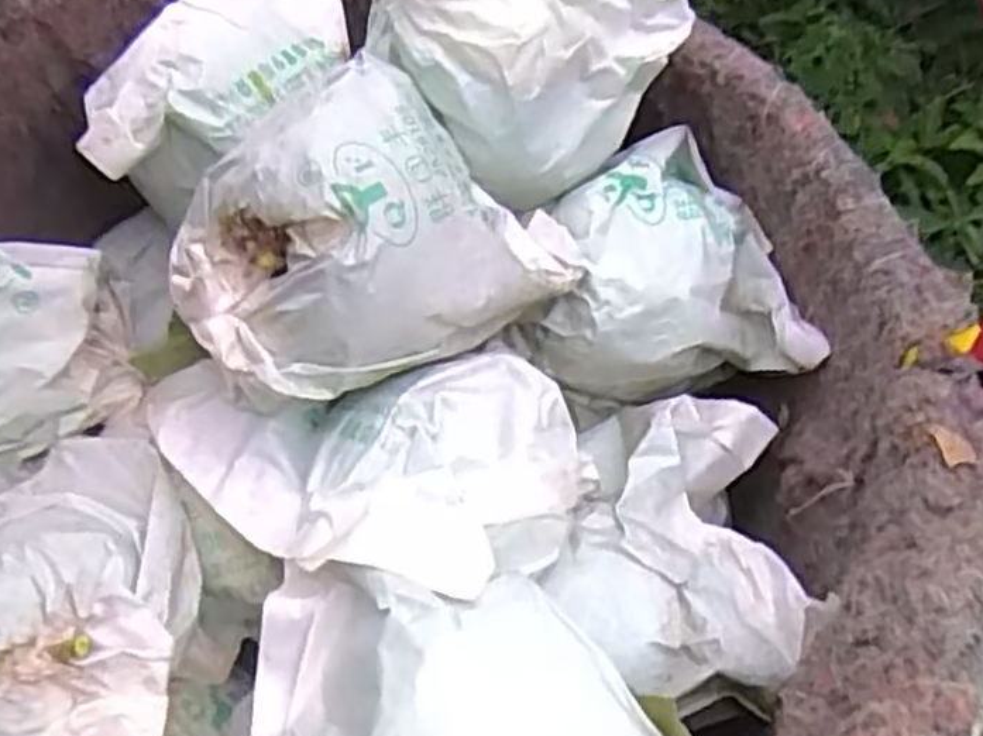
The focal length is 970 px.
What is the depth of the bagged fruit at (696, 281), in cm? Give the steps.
Opposite edges: (656, 132), (800, 374)
Physical size ≈ 10.5 cm
Size in pixels = √((800 - 656)² + (374 - 132)²) = 282 px
Depth = focal length × physical size / size in pixels = 970 × 10.5 / 282 = 36.1 cm
